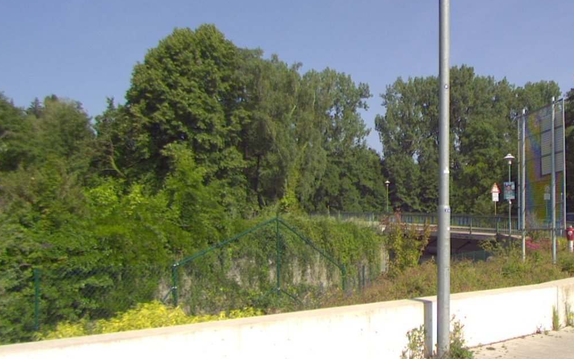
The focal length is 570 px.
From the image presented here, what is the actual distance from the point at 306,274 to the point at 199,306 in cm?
667

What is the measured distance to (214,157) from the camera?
47.3 meters

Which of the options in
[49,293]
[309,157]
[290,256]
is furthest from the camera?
[309,157]

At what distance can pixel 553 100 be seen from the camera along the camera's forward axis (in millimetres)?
11034

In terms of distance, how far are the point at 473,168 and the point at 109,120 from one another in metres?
39.3

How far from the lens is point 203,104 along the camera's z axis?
154ft

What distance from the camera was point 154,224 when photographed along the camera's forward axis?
73.1 ft

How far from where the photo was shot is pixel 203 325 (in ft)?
76.2

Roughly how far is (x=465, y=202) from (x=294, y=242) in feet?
156

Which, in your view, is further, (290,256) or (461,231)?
(461,231)

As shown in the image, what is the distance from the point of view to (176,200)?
23562 millimetres

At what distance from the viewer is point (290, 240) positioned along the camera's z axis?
2632cm

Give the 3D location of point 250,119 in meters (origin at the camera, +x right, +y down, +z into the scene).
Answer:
(-2.87, -4.80, 48.65)

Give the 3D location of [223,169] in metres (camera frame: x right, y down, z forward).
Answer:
(-5.44, -0.81, 51.94)

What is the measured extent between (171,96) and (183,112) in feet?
5.45

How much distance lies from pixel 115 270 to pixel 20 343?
3.69 m

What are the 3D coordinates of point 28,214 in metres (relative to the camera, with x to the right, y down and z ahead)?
(-7.90, 1.09, 19.11)

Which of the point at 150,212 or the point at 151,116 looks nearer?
the point at 150,212

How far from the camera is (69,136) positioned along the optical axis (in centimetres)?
5179

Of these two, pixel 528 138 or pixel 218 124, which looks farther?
pixel 218 124

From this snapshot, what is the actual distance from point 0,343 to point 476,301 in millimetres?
16023

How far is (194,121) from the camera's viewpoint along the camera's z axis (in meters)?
47.6

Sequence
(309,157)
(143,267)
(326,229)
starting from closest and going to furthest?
(143,267), (326,229), (309,157)
